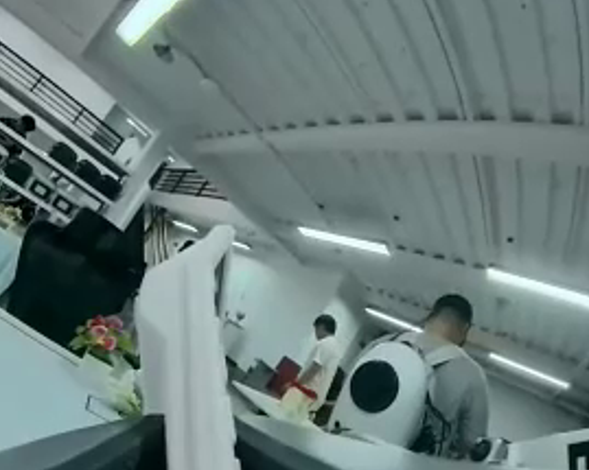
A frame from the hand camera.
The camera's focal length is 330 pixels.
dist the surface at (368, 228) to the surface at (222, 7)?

about 2970 millimetres

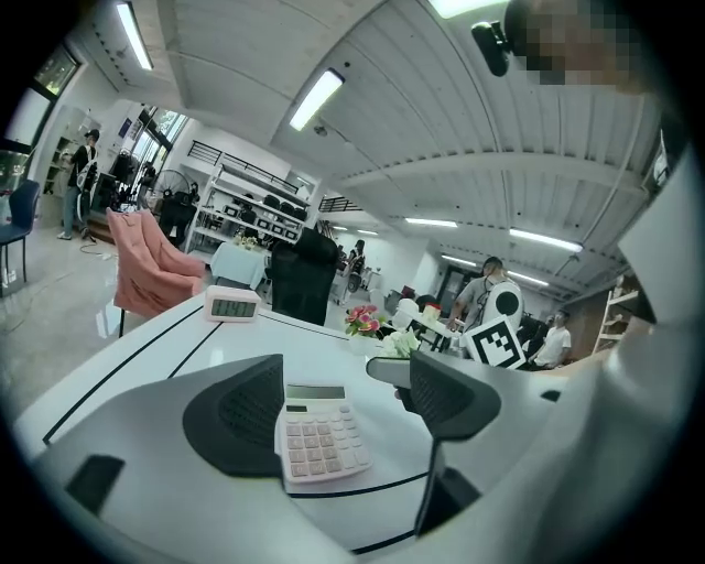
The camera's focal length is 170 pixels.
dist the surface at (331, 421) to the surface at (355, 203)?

about 4374 millimetres

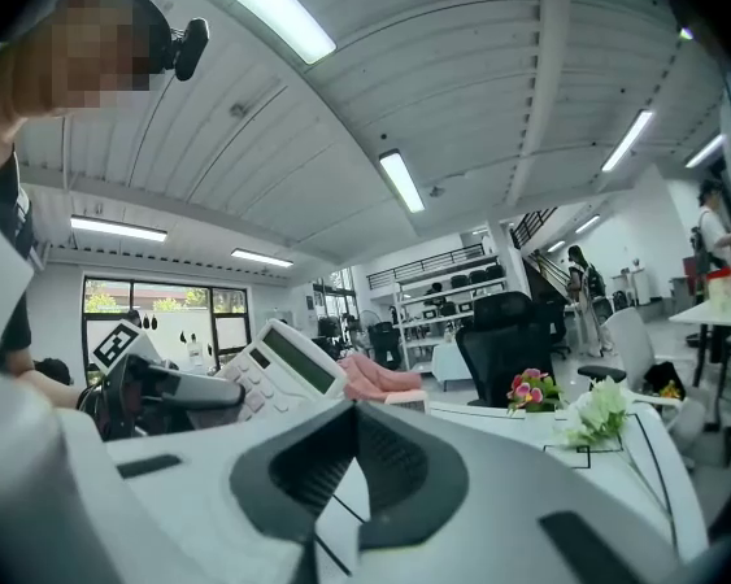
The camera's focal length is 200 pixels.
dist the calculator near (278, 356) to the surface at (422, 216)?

about 3602 millimetres

